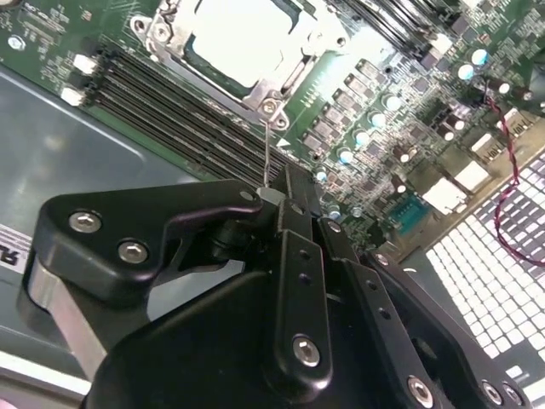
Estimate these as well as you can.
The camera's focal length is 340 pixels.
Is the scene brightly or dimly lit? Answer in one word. Brightly
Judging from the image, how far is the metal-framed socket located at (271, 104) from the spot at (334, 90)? 3.9cm
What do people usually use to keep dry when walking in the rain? An umbrella or a raincoat
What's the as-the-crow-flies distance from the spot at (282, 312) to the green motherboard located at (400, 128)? 17.9cm
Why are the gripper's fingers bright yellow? They aren't yellow; they're black.
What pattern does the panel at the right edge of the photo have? It has a grid of small, light, roughly square shapes separated by darker lines.
